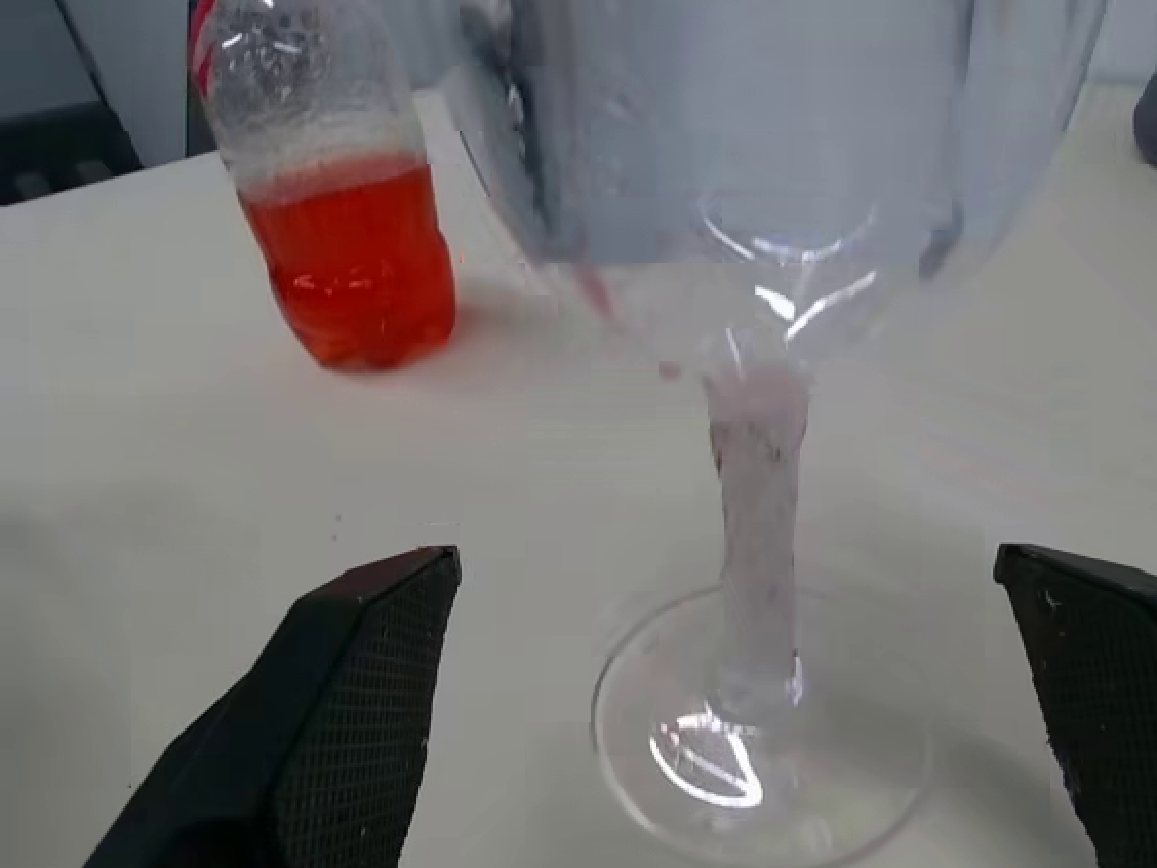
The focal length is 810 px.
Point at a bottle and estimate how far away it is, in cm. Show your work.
Position in the image: (302, 91)
Edge pixels: (240, 204), (422, 139)
Apparent size = √((422 − 240)² + (204 − 139)²) = 193 px
Physical size ≈ 6.7 cm
Depth = focal length × physical size ÷ apparent size = 810 × 6.7 ÷ 193 = 28.1 cm
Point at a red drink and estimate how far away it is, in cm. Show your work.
Position in the image: (357, 257)
Edge pixels: (330, 166), (385, 366)
Apparent size = √((385 − 330)² + (366 − 166)²) = 207 px
Physical size ≈ 7.3 cm
Depth = focal length × physical size ÷ apparent size = 810 × 7.3 ÷ 207 = 28.6 cm
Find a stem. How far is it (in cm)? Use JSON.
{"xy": [753, 503], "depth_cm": 12.8}
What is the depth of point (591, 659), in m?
0.190
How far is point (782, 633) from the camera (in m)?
0.163
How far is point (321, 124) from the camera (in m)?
0.263
